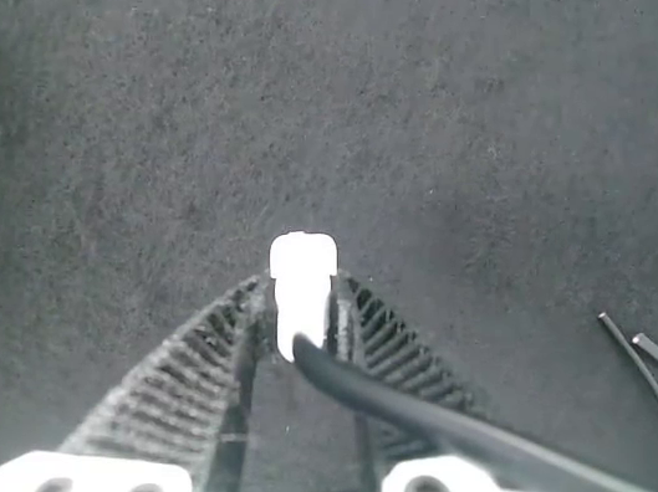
What's the 3D distance the small white plug at (304,265) to point (299,8)?
[1] 228 millimeters
[2] 112 millimeters
2
From the viewpoint of this shot, is the small white plug at (304,265) under 300 millimeters away?
[1] No
[2] Yes
2
What's the depth of point (404,61) in this frame?
[1] 199 millimeters
[2] 112 millimeters
1
Give the depth of point (586,287) relative to the camera.
[1] 401 millimeters
[2] 111 millimeters
[3] 58 millimeters
[4] 211 millimeters
4
I need to know: is point (428,157) nearer the camera than point (423,353) is?
[1] Yes
[2] No
2
Less than 500 millimeters between the lens and point (39,287)?
[1] Yes
[2] No
1
depth from camera for point (146,160)
[1] 1096 millimeters
[2] 620 millimeters
[3] 351 millimeters
[4] 199 millimeters
4
how far is it point (586,287) to point (428,157)
[1] 54 millimeters
[2] 77 millimeters
[3] 38 millimeters
2
